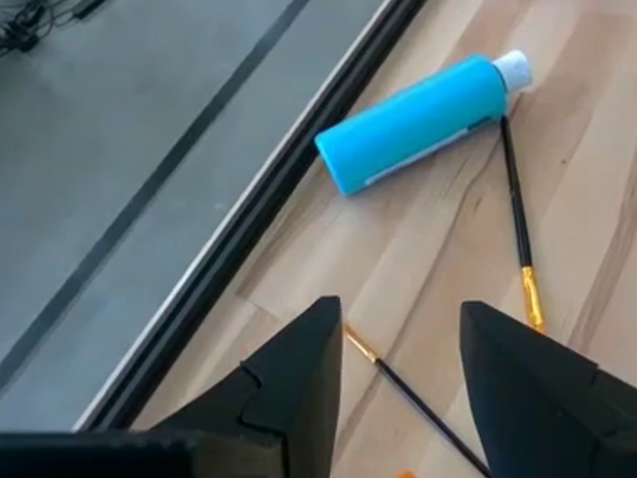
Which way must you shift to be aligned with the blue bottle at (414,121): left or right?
right
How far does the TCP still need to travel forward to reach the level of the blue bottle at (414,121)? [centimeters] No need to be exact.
29 centimeters
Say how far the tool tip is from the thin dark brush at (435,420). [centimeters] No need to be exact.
22 centimeters
